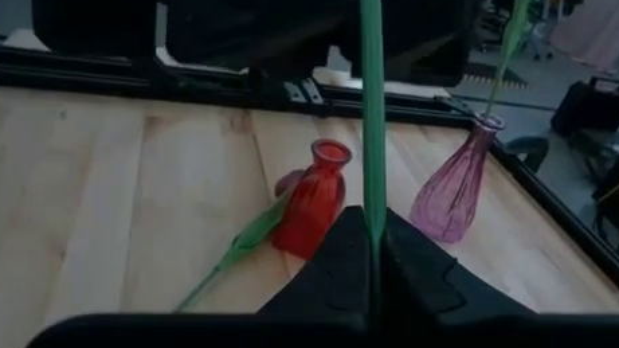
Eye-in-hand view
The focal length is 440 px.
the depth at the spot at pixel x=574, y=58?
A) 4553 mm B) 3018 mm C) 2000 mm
A

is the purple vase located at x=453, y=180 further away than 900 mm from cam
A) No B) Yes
A

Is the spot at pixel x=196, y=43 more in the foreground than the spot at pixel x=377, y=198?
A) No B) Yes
A

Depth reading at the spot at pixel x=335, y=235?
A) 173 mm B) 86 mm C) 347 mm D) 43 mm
B

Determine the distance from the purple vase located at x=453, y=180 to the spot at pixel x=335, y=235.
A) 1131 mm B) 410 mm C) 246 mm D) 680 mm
B

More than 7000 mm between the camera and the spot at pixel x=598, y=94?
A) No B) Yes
A

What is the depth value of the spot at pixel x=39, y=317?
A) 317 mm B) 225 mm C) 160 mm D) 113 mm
A

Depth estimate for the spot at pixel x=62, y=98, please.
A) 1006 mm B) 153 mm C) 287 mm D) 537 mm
D

